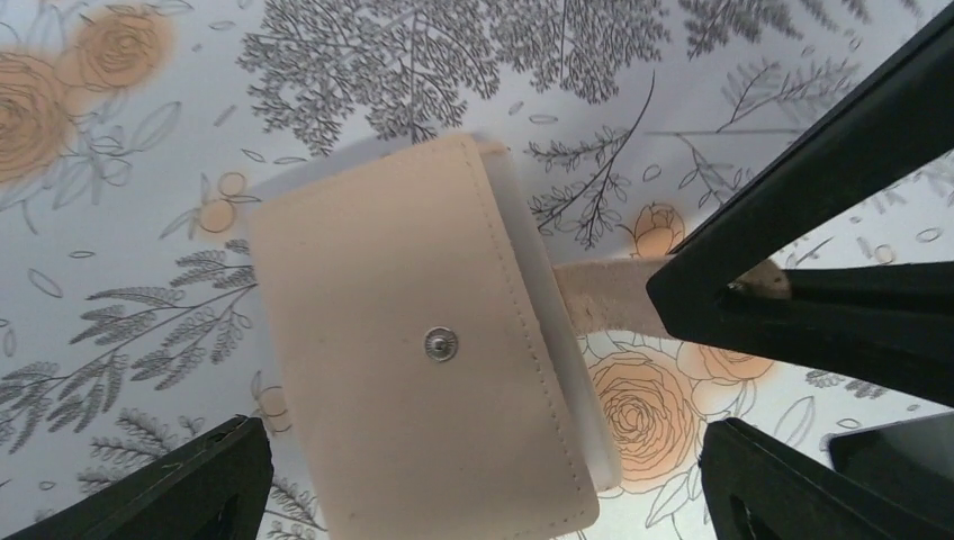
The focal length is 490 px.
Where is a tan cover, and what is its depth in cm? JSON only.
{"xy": [439, 441], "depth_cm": 12.3}
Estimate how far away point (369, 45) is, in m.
0.162
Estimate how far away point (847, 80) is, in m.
0.163
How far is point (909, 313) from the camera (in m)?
0.082
